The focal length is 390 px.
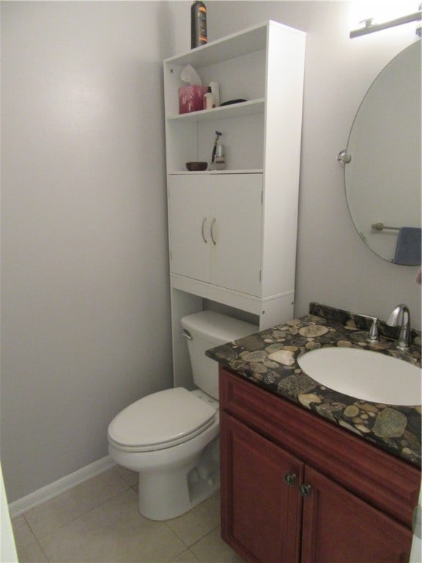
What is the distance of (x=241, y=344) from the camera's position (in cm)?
139

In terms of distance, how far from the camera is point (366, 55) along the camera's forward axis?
4.33ft

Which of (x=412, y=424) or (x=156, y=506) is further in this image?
(x=156, y=506)

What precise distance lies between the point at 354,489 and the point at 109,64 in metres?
1.82

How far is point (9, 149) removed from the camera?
4.91 feet

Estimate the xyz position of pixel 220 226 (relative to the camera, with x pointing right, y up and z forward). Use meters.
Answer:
(0.04, 0.24, 1.70)

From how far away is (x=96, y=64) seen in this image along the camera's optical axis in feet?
5.45

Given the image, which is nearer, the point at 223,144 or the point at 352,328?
the point at 352,328

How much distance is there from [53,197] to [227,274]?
0.80 metres

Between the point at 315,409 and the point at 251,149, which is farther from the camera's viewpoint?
the point at 251,149

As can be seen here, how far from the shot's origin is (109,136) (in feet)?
5.74

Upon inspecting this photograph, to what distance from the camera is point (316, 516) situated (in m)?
1.11

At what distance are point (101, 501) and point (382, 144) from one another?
6.32 feet

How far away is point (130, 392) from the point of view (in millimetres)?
2068

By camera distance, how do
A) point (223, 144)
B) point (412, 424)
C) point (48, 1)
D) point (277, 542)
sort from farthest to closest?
point (223, 144)
point (48, 1)
point (277, 542)
point (412, 424)

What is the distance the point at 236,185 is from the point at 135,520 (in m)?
1.52

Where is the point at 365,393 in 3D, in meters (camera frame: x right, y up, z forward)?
(0.51, -0.37, 1.29)

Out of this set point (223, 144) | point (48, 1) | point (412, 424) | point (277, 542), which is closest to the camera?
point (412, 424)

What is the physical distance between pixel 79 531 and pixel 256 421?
104cm

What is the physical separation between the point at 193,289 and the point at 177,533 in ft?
3.51

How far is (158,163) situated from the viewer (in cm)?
195

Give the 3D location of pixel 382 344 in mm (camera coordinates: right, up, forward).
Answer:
(591, -219, 1351)

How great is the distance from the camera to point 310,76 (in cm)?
149
